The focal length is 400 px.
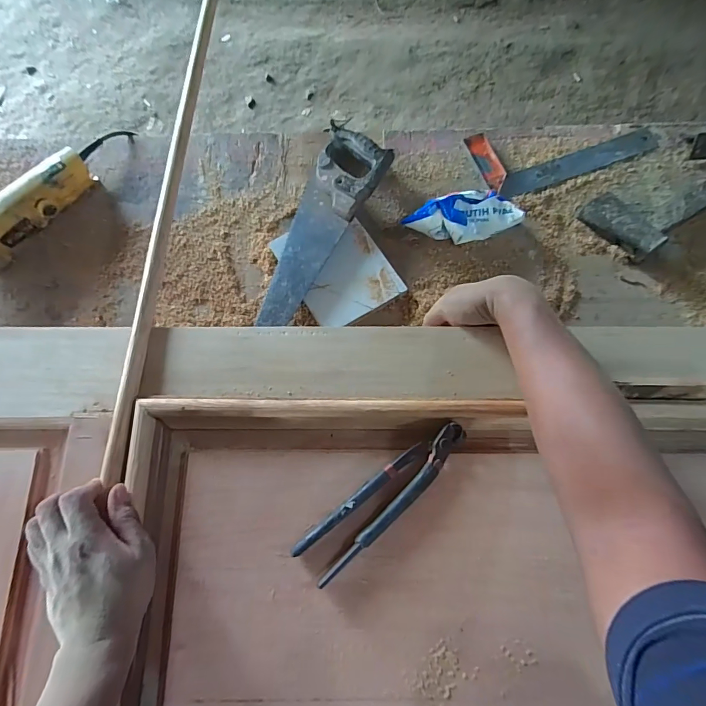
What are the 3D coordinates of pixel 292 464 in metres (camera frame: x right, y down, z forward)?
(-0.068, 0.125, 0.451)

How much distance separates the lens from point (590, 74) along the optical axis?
1.89 metres

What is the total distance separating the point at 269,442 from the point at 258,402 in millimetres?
50

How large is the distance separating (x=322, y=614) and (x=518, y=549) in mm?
213

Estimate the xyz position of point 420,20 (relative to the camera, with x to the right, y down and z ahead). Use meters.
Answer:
(0.327, -1.613, 1.961)

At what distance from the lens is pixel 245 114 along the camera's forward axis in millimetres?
1816

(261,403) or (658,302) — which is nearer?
(261,403)

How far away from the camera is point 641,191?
651mm

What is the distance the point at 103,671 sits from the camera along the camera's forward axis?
336 mm

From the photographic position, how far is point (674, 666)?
0.23 m

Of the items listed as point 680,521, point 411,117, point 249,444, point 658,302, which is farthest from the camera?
point 411,117

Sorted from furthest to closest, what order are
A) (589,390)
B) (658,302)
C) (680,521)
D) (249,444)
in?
(658,302)
(249,444)
(589,390)
(680,521)

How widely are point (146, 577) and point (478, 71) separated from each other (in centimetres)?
223.9

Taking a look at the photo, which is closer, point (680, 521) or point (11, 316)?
point (680, 521)

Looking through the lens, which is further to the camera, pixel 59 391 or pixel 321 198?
pixel 321 198

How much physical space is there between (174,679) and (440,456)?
0.34 metres

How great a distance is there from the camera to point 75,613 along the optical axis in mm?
352

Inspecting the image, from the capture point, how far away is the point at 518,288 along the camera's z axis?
0.43 meters

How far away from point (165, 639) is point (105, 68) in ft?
7.90

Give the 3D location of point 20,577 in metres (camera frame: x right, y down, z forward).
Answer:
(-0.355, 0.240, 0.431)

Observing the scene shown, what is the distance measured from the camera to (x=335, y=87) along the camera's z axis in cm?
184.3

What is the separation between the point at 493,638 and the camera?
40.5 centimetres

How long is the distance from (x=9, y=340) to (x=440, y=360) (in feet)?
1.71
